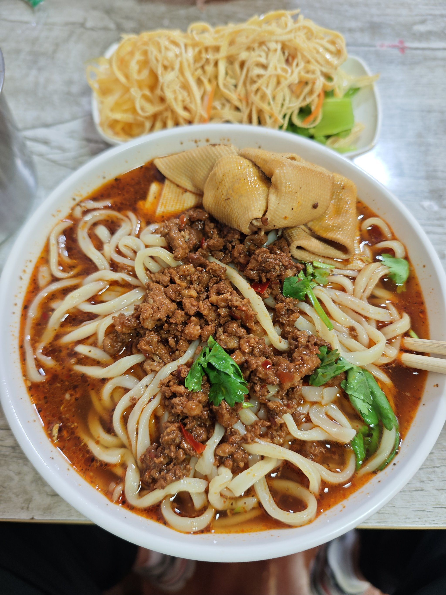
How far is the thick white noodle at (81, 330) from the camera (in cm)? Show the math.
Edge pixels: (59, 341), (101, 319)
Actual size ~ 2.3 cm
Size in the image = sqrt((101 - 59)**2 + (341 - 319)**2) = 47 px
Focal length ~ 390 px
Distance = focal length * actual size / size in the image = 390 * 2.3 / 47 = 19.1 cm
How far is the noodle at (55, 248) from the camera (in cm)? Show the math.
Edge pixels: (60, 221), (62, 278)
Actual size ~ 3.1 cm
Size in the image = sqrt((62 - 60)**2 + (278 - 221)**2) = 57 px
Distance = focal length * actual size / size in the image = 390 * 3.1 / 57 = 21.2 cm
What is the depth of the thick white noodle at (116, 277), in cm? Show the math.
Edge pixels: (83, 280), (141, 282)
Actual size ~ 3.0 cm
Size in the image = sqrt((141 - 83)**2 + (282 - 280)**2) = 58 px
Distance = focal length * actual size / size in the image = 390 * 3.0 / 58 = 20.2 cm
